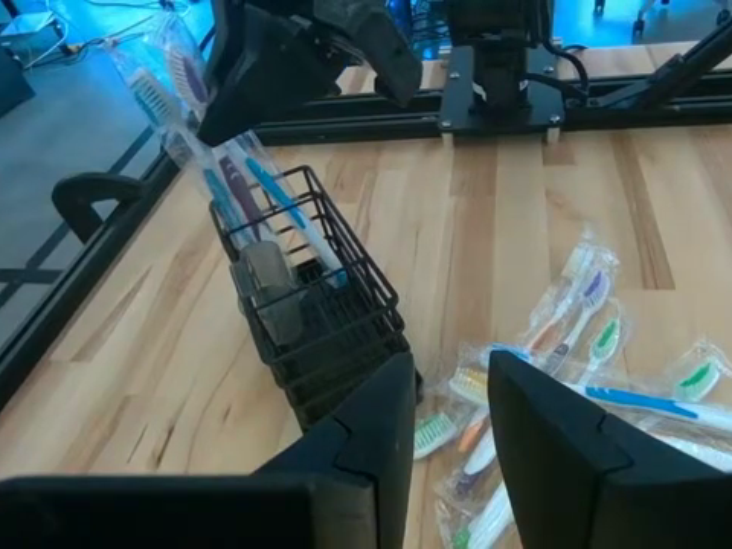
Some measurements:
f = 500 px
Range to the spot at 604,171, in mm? about 438 millimeters
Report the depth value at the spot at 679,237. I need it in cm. about 36.6 centimeters
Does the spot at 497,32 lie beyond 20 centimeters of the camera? yes
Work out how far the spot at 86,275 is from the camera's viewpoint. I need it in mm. about 471 millimeters
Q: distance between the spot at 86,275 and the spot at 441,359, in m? about 0.338 meters
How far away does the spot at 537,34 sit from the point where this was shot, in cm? about 44.1 centimeters
